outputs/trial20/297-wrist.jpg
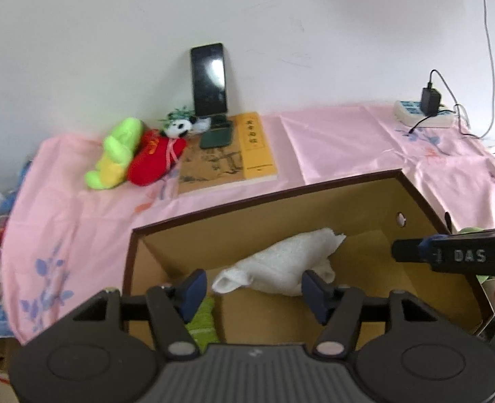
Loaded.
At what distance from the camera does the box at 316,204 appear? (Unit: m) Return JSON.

{"estimate_m": 0.276}

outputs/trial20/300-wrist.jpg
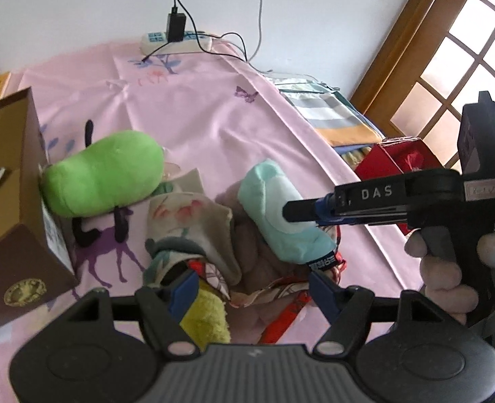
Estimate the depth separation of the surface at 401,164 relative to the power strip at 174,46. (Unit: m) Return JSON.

{"estimate_m": 0.105}

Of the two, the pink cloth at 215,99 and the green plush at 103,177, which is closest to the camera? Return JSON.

{"estimate": "green plush"}

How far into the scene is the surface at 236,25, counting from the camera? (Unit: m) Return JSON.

{"estimate_m": 0.635}

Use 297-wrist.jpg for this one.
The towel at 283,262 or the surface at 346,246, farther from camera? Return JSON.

{"estimate": "surface at 346,246"}

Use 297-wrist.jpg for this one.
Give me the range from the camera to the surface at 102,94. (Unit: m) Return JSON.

{"estimate_m": 0.507}

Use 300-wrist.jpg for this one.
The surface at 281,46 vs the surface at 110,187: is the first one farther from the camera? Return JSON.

{"estimate": true}

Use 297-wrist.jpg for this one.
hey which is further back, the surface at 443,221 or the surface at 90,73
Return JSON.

{"estimate": "surface at 90,73"}

